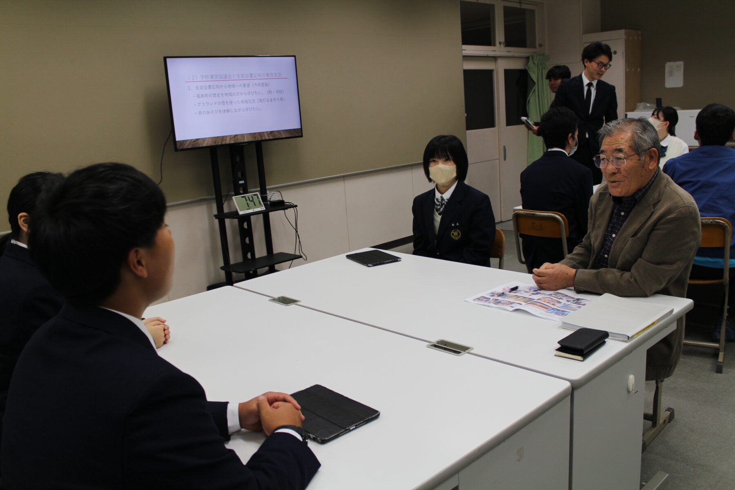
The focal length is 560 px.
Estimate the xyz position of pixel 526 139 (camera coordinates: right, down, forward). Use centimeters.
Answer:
(202, -134, 709)

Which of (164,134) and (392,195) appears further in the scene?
(392,195)

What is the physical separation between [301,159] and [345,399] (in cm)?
358

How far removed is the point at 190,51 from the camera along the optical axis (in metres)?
3.93

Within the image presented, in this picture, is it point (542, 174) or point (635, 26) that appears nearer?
point (542, 174)

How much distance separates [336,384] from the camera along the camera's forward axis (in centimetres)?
138

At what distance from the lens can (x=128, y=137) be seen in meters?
3.69

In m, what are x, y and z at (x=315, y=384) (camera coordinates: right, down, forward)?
(-0.13, 0.34, 1.37)

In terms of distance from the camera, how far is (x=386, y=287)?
2.16 m

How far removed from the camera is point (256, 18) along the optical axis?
14.0ft

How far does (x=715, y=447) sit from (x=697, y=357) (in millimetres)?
885

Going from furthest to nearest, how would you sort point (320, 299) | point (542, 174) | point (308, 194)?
point (308, 194) → point (542, 174) → point (320, 299)

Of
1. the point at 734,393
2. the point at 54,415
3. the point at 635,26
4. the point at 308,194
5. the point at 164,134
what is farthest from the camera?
the point at 635,26

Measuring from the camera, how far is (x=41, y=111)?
3326mm

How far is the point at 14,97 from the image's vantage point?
10.6 feet

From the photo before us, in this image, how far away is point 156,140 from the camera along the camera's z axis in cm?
382

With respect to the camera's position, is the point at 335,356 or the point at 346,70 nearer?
the point at 335,356

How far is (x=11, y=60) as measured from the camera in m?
3.20

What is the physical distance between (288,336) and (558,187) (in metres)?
1.96

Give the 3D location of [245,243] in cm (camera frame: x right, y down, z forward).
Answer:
(-94, -1, 429)

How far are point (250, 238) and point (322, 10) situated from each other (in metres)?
2.02

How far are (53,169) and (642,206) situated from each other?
3242mm

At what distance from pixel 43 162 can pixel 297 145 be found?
6.20 ft
